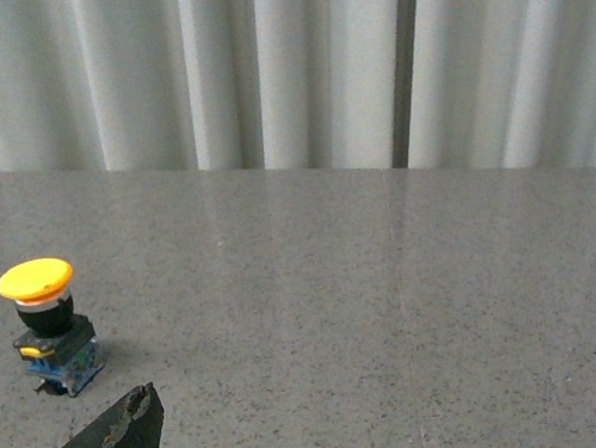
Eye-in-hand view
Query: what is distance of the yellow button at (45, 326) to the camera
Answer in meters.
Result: 0.317 m
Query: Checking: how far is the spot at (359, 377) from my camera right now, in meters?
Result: 0.339 m
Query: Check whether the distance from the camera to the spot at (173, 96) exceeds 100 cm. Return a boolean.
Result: false
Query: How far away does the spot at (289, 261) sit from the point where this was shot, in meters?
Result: 0.479 m
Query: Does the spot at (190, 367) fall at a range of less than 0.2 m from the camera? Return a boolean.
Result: false
